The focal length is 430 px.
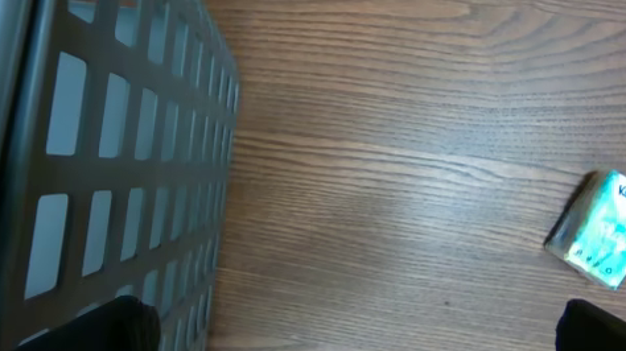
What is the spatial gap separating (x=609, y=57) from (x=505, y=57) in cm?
8.3

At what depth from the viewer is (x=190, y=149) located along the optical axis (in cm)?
22.0

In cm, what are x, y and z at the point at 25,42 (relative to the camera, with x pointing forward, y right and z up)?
(9.2, -5.8, 2.7)

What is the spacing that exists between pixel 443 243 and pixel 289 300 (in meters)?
0.13

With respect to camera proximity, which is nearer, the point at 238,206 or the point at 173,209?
the point at 173,209

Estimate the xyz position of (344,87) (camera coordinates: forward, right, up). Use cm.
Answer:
(34.1, 2.5, 7.0)

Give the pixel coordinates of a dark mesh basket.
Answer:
[89, 124]

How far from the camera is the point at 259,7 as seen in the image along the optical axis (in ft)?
1.15

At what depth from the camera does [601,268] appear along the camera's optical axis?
0.29m

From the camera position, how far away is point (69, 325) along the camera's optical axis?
0.08m

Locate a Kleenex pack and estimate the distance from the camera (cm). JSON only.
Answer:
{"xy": [606, 228], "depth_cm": 28.8}

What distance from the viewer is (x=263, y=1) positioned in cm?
34.9

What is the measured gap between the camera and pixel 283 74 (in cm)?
34.6

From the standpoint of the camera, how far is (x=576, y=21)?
0.32m

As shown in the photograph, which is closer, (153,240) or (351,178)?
(153,240)

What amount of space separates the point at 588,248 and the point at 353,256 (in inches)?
6.80

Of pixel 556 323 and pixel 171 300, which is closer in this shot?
pixel 171 300

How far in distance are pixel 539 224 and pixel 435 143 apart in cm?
10.4

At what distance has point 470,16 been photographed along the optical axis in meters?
0.33
